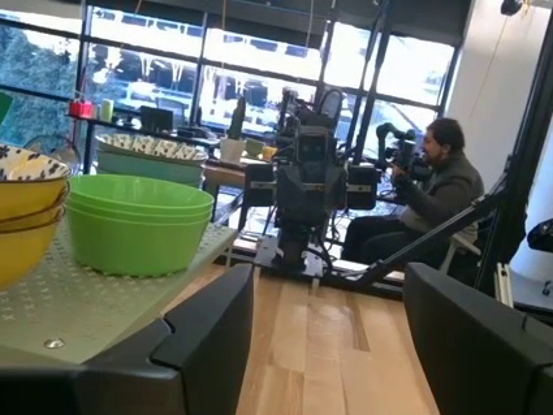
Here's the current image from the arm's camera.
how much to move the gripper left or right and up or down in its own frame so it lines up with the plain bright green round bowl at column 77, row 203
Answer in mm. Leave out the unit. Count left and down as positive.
164, 40
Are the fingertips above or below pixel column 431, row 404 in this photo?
above
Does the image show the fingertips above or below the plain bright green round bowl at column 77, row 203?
below
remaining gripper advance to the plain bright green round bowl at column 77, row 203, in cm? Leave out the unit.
18.4
